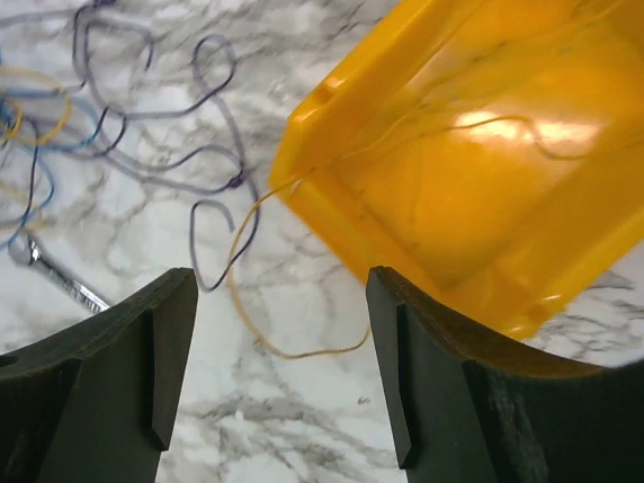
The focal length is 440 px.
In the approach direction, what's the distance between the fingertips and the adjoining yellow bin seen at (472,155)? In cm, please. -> 9
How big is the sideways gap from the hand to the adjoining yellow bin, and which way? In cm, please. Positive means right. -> 10
